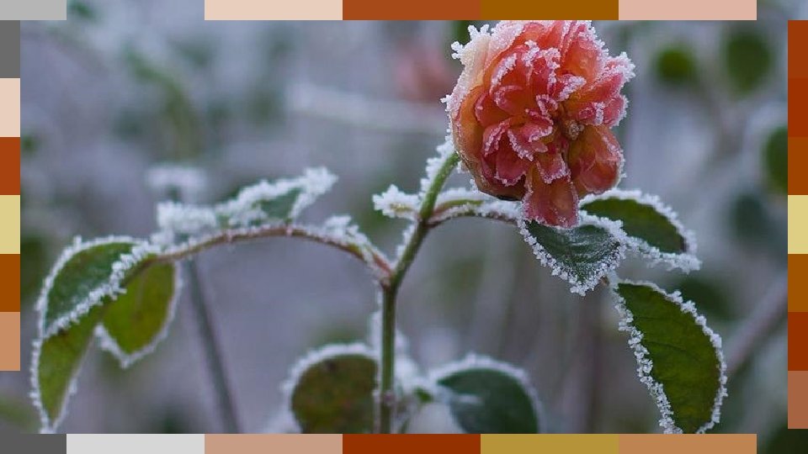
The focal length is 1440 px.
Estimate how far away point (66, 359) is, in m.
0.438
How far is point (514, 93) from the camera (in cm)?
37.2
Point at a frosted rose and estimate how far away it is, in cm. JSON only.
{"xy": [539, 114], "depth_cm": 37.2}
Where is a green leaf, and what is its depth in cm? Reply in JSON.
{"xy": [674, 356], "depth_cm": 39.7}
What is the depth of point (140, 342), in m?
0.479
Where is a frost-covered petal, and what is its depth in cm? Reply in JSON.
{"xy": [595, 160], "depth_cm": 37.6}
